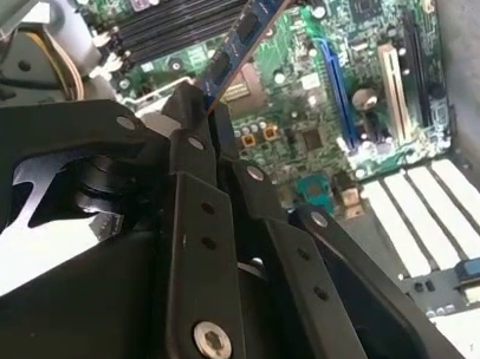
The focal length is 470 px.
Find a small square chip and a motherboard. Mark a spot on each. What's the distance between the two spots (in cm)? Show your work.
Small square chip: at (367, 0), depth ≈ 33.8 cm
Motherboard: at (338, 100), depth ≈ 36.9 cm
Difference in the image plane ≈ 7.2 cm
Depth difference = 36.9 − 33.8 = 3.1 cm
Distance = √(difference in the image plane² + depth difference²) = √(7.2² + 3.1²) = 7.8 cm
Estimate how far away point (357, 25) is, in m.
0.348
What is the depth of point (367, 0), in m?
0.338
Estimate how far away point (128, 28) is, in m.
0.343
